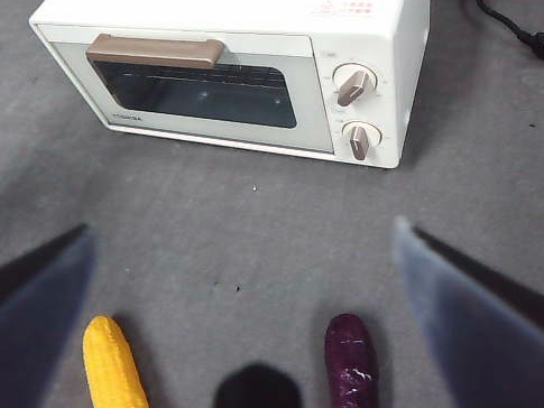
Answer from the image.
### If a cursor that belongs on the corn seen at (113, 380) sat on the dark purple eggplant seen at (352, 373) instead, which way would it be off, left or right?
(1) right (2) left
(1) right

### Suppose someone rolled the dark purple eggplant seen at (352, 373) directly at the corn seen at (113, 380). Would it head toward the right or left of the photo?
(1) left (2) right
(1) left

